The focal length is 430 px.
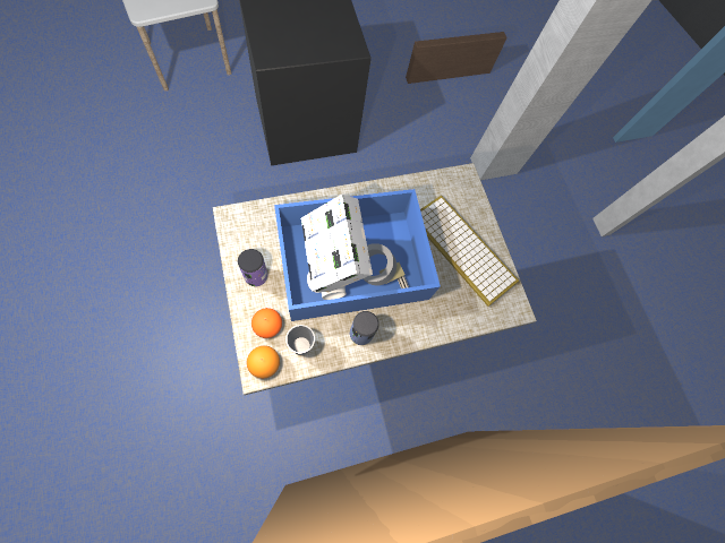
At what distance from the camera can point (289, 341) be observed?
112.0cm

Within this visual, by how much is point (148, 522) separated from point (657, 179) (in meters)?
2.74

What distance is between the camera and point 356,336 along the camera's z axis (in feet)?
3.68

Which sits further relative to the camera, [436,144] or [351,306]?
[436,144]

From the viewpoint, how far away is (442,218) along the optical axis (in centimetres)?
134.3

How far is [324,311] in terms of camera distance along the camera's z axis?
1.17 meters

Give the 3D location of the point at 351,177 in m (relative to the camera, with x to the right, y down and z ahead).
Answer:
(-0.061, -0.540, 2.481)

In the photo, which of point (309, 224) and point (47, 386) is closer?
point (309, 224)

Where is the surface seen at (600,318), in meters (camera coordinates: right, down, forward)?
(1.279, 0.252, 2.332)

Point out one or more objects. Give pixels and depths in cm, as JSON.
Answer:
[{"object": "box", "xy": [335, 244], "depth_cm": 108.0}, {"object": "keyboard", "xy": [466, 251], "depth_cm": 131.1}, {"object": "cup", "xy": [300, 339], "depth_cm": 117.9}, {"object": "can", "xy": [364, 327], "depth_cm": 108.8}]

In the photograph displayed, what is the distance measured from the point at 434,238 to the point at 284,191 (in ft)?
4.29

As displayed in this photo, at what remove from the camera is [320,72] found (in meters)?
1.91

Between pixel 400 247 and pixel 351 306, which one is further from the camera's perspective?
pixel 400 247

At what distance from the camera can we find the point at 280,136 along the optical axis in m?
2.23

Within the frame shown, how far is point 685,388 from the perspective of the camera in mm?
2242

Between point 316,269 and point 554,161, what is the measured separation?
2133mm

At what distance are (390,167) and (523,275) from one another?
96.6 centimetres

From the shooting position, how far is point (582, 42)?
167.8 centimetres
